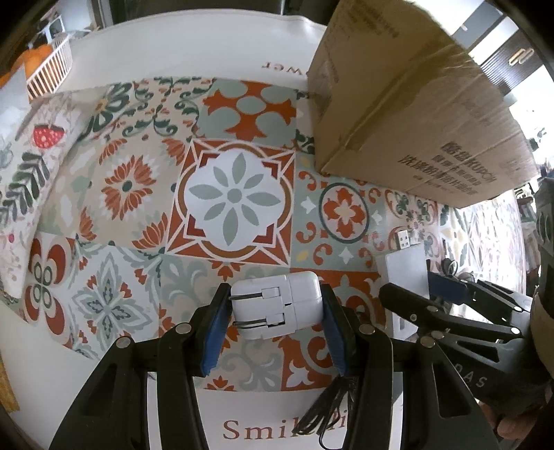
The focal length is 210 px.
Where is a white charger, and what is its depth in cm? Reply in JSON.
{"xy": [277, 308], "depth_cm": 9.6}
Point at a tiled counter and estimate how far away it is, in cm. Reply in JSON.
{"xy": [232, 197], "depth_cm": 15.9}
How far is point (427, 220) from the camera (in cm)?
19.9
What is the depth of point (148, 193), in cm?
14.5
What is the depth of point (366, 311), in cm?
16.2
